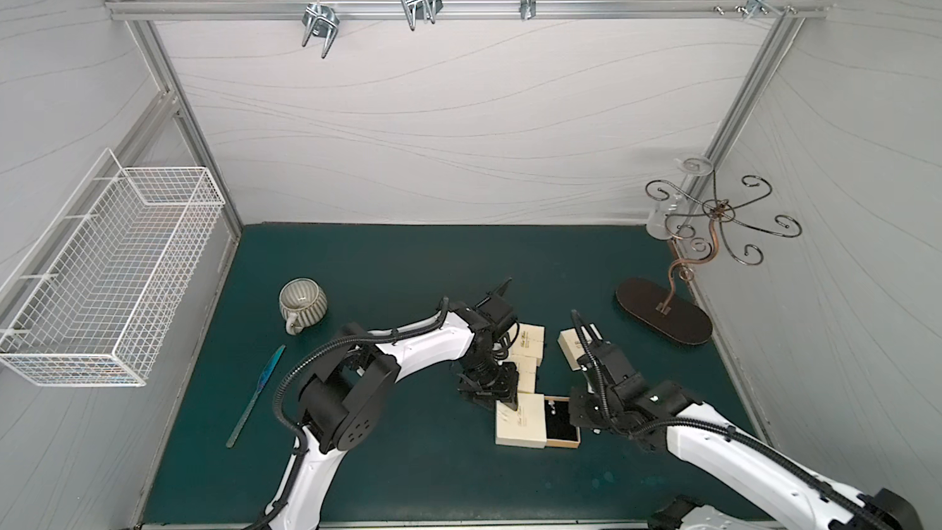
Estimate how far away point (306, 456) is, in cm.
57.3
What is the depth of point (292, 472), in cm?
59.5
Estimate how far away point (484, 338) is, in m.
0.714
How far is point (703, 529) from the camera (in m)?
0.618
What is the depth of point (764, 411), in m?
0.966
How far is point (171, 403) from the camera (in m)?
0.970
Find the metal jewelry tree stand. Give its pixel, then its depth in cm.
(702, 214), 82.4 cm
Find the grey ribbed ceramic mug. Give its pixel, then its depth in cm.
(303, 299), 107.4 cm
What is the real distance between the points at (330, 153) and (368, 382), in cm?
70.8
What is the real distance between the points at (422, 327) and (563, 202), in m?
0.730
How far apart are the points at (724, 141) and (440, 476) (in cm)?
95.1
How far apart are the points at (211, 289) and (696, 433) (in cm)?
106.8
